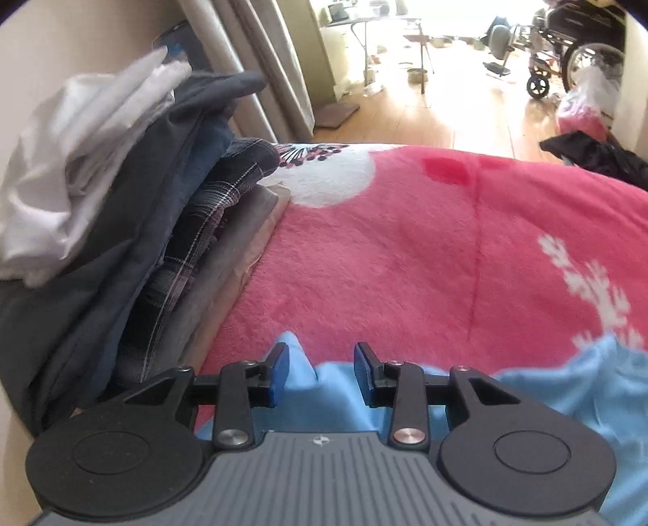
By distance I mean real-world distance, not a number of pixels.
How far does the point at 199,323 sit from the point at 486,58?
200.8cm

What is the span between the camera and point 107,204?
0.335ft

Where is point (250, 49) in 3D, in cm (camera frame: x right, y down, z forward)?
(-26.1, -82.6, 84.4)

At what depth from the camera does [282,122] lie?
1087 millimetres

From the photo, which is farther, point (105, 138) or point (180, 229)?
point (180, 229)

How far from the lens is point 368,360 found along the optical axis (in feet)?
0.34

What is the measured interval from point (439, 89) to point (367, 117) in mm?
497

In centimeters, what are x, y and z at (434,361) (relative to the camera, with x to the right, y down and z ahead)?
(6.6, 5.1, 16.7)

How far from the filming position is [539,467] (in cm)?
3.9

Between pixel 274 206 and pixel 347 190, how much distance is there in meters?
0.07

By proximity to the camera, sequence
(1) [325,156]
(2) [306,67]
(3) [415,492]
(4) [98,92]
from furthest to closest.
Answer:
(2) [306,67] > (1) [325,156] > (4) [98,92] > (3) [415,492]

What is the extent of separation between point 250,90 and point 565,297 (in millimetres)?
243

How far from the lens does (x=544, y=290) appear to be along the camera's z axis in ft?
0.54

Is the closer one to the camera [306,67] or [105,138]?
[105,138]

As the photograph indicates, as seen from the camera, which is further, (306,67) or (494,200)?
(306,67)

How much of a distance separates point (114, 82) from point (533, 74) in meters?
1.82

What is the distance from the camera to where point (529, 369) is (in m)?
0.15

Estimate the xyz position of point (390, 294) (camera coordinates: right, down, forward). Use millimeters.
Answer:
(45, 12, 198)

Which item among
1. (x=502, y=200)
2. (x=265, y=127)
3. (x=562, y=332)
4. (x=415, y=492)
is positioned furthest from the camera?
(x=265, y=127)

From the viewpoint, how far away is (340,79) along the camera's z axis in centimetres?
137.5

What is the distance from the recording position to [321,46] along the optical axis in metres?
1.14

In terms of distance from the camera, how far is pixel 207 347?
20.9cm

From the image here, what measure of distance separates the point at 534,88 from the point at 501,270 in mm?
1655
